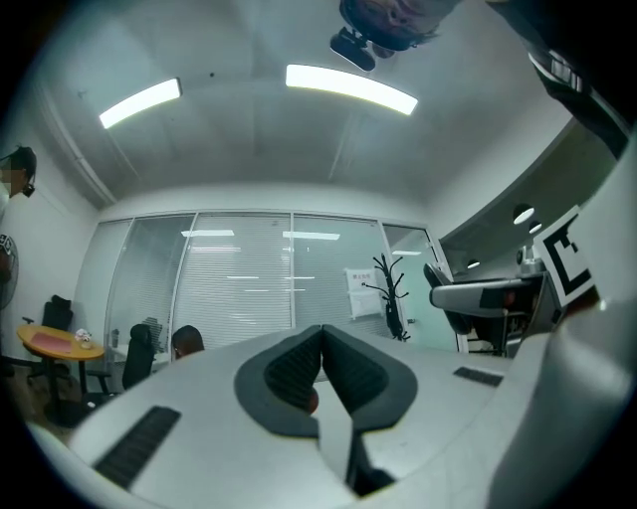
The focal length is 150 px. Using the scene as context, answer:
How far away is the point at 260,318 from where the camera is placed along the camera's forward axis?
3.615ft

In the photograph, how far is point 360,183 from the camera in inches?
81.90

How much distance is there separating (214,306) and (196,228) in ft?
2.82

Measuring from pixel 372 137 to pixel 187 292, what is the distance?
2994mm

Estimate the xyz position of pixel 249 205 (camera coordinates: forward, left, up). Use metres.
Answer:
(1.530, 0.784, 0.529)

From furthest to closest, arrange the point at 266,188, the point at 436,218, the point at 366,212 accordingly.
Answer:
the point at 436,218 → the point at 366,212 → the point at 266,188

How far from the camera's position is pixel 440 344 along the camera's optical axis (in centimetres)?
135.8

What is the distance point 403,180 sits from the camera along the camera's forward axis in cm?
237.9

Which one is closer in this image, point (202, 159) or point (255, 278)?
point (255, 278)

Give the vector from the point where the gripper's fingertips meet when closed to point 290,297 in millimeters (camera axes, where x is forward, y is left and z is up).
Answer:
(1115, 262, -327)

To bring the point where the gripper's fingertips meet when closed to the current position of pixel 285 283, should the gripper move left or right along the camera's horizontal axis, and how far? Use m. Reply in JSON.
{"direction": "left", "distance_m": 0.312}

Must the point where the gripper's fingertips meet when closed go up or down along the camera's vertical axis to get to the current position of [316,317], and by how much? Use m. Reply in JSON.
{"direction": "down", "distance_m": 0.490}

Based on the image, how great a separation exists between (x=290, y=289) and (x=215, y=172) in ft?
6.17

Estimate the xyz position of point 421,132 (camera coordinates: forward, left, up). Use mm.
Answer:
(1707, -1590, 1895)

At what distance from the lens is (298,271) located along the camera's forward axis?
133.6 cm

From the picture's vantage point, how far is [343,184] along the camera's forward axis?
1987 mm

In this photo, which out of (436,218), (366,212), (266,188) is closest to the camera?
(266,188)

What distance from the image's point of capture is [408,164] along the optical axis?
2.23 metres

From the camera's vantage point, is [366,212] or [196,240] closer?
[196,240]

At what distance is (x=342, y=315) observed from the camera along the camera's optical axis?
1.24 metres

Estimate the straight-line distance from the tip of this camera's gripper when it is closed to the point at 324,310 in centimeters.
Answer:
120.9

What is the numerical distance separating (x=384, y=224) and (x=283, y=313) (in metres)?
1.58

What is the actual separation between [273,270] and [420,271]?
1748mm

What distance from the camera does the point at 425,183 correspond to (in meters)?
2.23

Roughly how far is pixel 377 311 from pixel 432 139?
2782mm

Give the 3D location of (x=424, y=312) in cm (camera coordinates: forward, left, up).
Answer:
(149.2, -122.7, -70.5)

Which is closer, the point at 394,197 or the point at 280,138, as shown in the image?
the point at 280,138
